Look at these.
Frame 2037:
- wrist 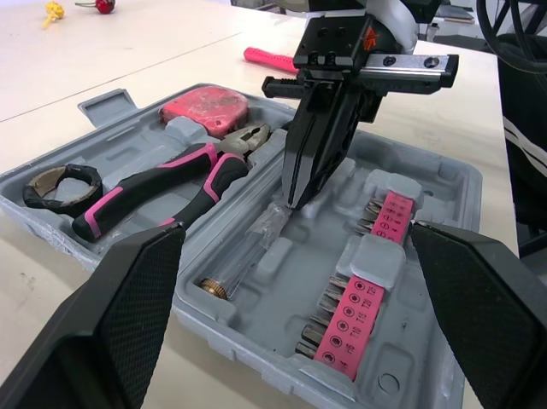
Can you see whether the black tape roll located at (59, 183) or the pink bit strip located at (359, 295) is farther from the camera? The black tape roll.
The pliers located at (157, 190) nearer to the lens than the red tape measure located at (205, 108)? Yes.
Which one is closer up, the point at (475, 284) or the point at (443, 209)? The point at (475, 284).
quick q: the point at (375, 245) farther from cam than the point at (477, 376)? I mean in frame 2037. Yes.
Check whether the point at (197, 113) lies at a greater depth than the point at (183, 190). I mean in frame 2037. Yes.
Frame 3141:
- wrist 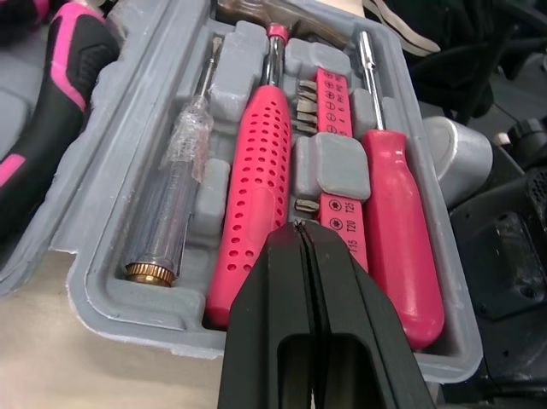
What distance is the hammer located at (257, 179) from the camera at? ~4.5 in.
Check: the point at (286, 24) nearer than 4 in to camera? No.
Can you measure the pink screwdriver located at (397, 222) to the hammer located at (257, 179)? ~2.1 in.
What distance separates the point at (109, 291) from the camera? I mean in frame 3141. ~3.4 in.
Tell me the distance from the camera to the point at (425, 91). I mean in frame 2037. ~6.4 in.
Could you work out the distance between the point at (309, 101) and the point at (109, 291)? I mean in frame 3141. ~4.5 in.
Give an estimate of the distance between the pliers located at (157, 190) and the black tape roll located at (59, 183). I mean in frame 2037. ~2.5 in.
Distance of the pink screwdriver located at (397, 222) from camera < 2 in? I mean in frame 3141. No.
